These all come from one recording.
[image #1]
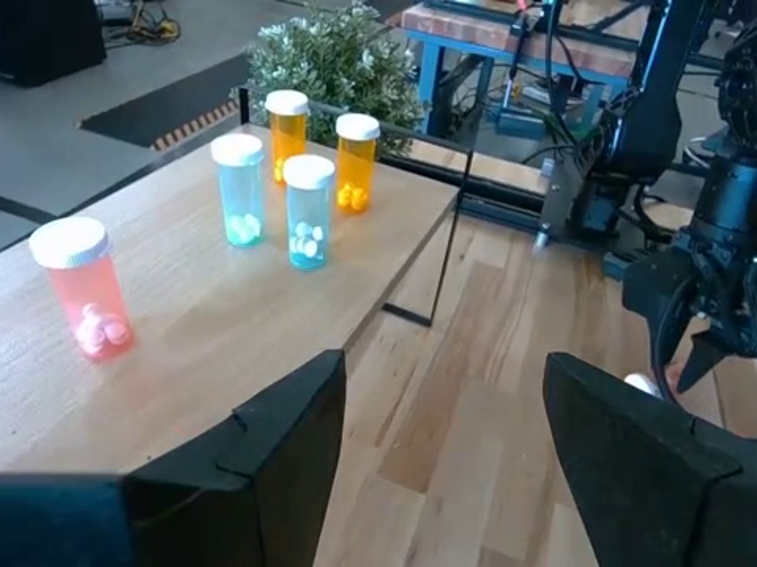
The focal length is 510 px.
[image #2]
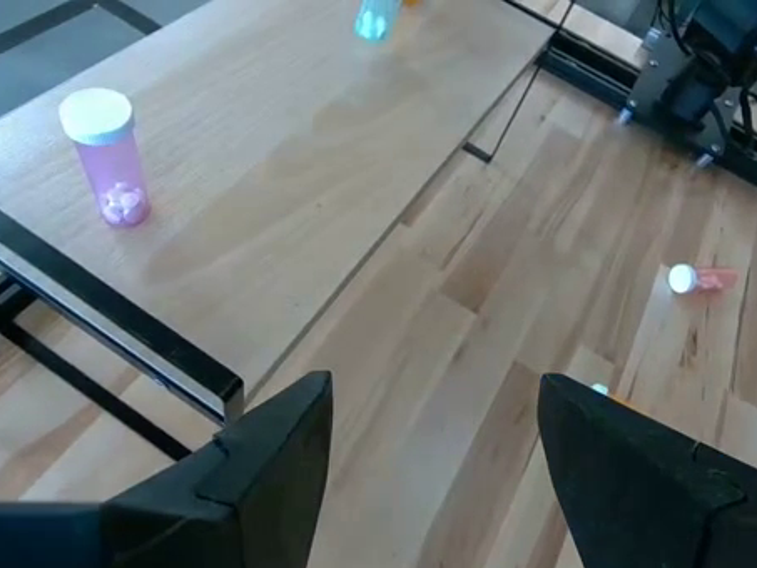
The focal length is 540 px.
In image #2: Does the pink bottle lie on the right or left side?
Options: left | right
left
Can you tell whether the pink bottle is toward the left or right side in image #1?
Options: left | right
left
